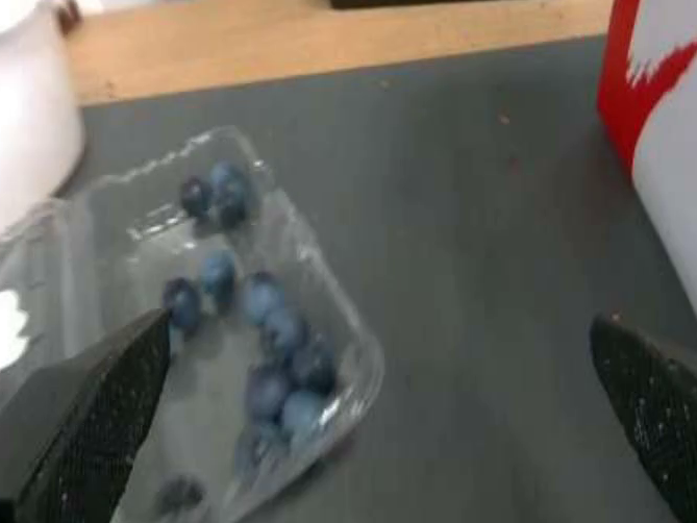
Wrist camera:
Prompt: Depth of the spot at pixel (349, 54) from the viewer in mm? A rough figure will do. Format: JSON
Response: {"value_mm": 436}

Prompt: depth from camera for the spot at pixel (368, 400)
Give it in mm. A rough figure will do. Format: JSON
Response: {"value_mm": 202}

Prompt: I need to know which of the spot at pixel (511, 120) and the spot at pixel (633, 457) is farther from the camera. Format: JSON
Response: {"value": "spot at pixel (511, 120)"}

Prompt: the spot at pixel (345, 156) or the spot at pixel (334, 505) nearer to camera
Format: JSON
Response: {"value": "spot at pixel (334, 505)"}

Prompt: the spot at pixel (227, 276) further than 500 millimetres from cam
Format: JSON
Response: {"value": false}

